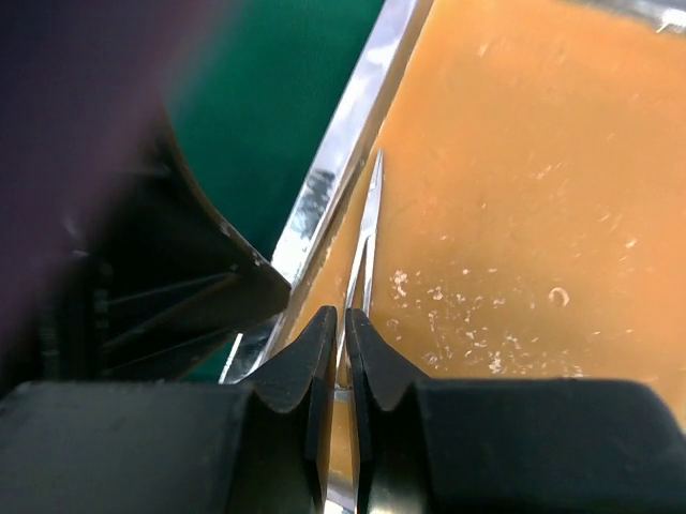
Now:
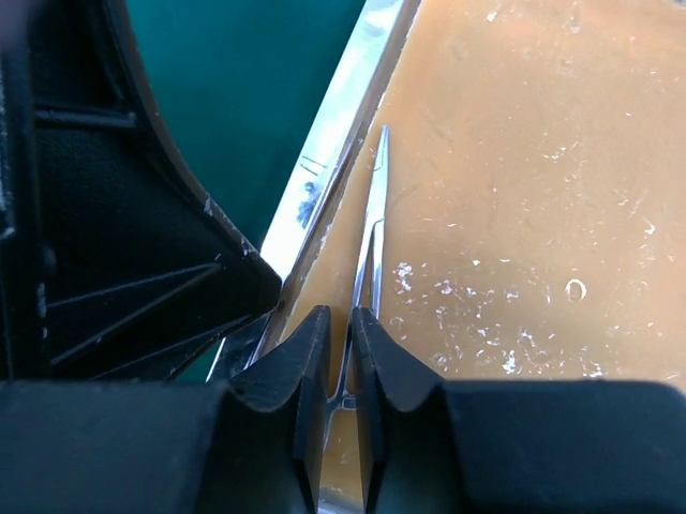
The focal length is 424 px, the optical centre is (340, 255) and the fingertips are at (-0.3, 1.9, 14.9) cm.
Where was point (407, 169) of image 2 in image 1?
[404, 187]
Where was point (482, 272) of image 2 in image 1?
[471, 280]
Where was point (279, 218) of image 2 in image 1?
[287, 232]
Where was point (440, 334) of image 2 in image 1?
[432, 336]
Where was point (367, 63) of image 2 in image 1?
[367, 95]
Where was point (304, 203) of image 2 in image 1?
[311, 218]
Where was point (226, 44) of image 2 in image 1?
[247, 80]
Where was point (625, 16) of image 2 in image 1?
[608, 47]
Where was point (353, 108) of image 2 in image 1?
[354, 135]
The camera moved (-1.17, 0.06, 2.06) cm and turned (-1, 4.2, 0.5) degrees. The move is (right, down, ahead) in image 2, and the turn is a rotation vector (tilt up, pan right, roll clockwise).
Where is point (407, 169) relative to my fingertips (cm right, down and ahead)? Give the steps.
In image 1: (404, 187)
Lens distortion: small
With the camera's turn undone = (404, 187) rotated by (1, -4.2, -0.5) degrees = (372, 180)
Parallax in x = 372 - 407 = -35 px
Pixels from centre = 372 - 340 = 32 px
Depth = (focal length · move right - pixels from centre · move ahead) / parallax = (424 · (-1.17) - 32 · 2.06) / (-35) = (-496.08 - 65.92) / (-35) = -562 / (-35) = 16.1 cm
Right of the camera = (x - centre x) · depth / focal length = (407 - 340) · 16.1 / 424 = 2.5 cm
Down from the camera = (y - centre y) · depth / focal length = (169 - 255) · 16.1 / 424 = -3.3 cm
From the fingertips = (right, down, depth) - fingertips = (2.5, -3.3, 16.1) - (-0.3, 1.9, 14.9) = (2.8, -5.2, 1.2) cm
Is that point where the fingertips would close? no
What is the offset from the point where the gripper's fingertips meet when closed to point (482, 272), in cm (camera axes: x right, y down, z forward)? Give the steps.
In image 1: (471, 280)
Lens distortion: small
With the camera's turn undone = (471, 280) rotated by (1, -4.2, -0.5) degrees = (438, 271)
Parallax in x = 438 - 482 = -44 px
Pixels from centre = 438 - 340 = 98 px
Depth = (focal length · move right - pixels from centre · move ahead) / parallax = (424 · (-1.17) - 98 · 2.06) / (-44) = (-496.08 - 201.88) / (-44) = -697.96 / (-44) = 15.9 cm
Right of the camera = (x - centre x) · depth / focal length = (482 - 340) · 15.9 / 424 = 5.3 cm
Down from the camera = (y - centre y) · depth / focal length = (272 - 255) · 15.9 / 424 = 0.6 cm
From the fingertips = (right, down, depth) - fingertips = (5.3, 0.6, 15.9) - (-0.3, 1.9, 14.9) = (5.6, -1.3, 1.0) cm
Is that point where the fingertips would close? no
